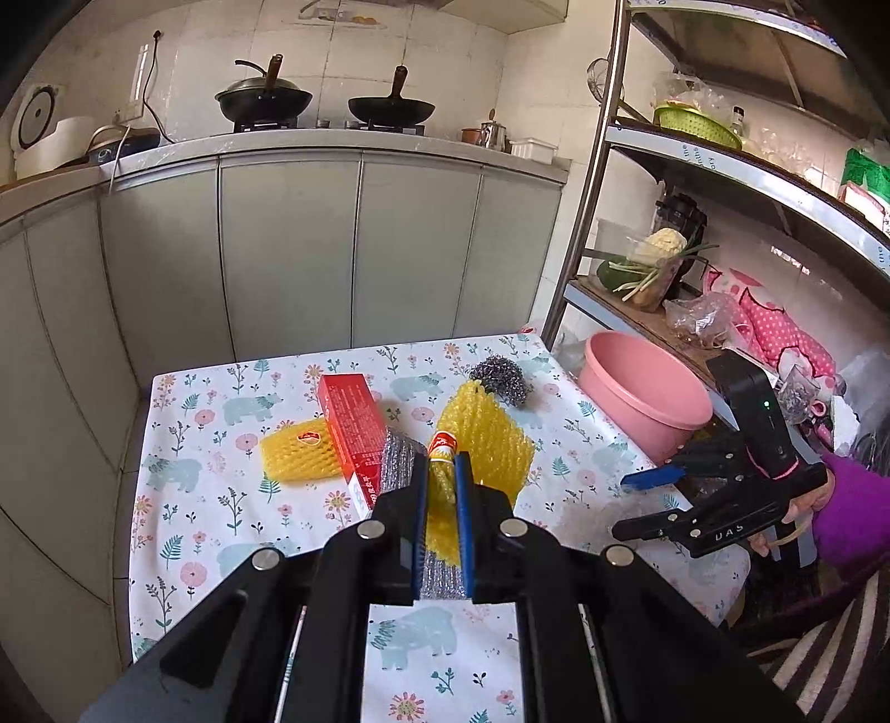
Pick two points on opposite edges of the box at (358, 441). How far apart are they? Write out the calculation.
Physical span: about 4.3 cm
Opposite edges: (335, 449), (385, 432)
Apparent span = sqrt((385 - 335)^2 + (449 - 432)^2) = 53 px
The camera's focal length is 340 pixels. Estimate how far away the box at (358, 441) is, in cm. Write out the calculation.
Distance from the camera = focal length * physical span / apparent span = 340 * 4.3 / 53 = 27.6 cm
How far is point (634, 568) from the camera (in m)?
0.061
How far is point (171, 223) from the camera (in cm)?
62.0
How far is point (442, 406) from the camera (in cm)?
36.4
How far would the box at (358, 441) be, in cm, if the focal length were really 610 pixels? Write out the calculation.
Distance from the camera = focal length * physical span / apparent span = 610 * 4.3 / 53 = 49.5 cm
